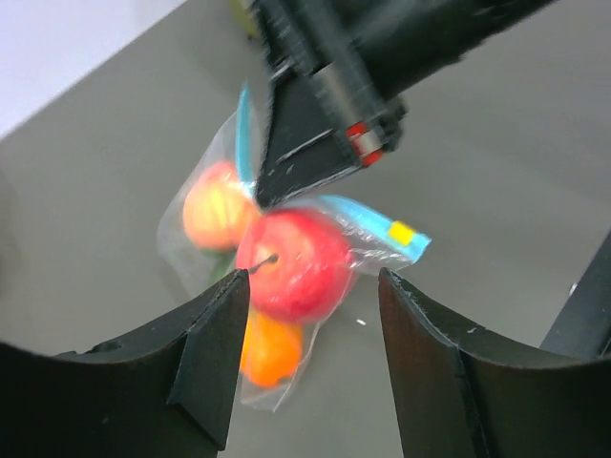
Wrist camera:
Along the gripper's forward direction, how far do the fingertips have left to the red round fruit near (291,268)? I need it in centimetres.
4 cm
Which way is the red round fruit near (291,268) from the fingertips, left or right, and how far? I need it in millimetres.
12 mm left
